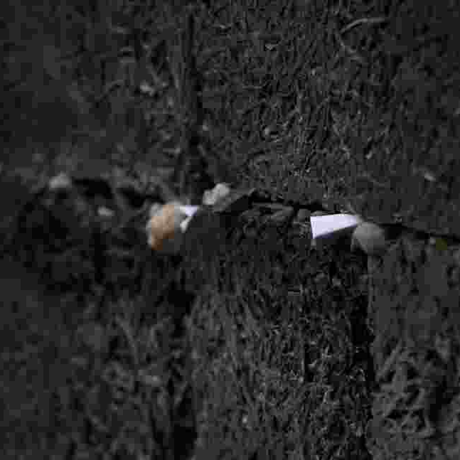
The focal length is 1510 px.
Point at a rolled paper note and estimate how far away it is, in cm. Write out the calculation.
Location: (332, 226)
Endpoints: (311, 232), (361, 219)
Apparent size = sqrt((361 - 311)^2 + (232 - 219)^2) = 52 px
Real size ≈ 4.5 cm
Distance from the camera = focal length * real size / apparent size = 1510 * 4.5 / 52 = 130.7 cm
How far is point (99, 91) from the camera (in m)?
1.653
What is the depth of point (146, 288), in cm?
163.4
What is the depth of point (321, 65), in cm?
132.2
